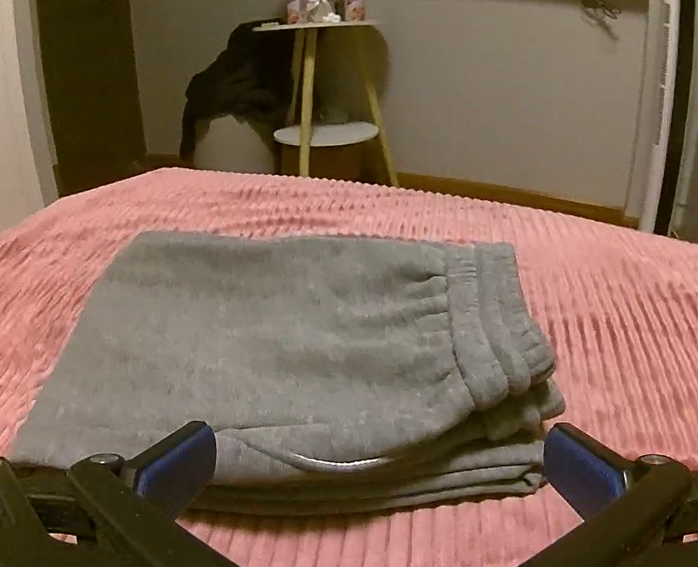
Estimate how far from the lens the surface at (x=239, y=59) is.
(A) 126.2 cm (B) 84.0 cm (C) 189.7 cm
C
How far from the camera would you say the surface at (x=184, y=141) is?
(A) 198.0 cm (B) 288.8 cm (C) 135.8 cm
A
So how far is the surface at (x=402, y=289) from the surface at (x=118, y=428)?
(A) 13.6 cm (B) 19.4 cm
B
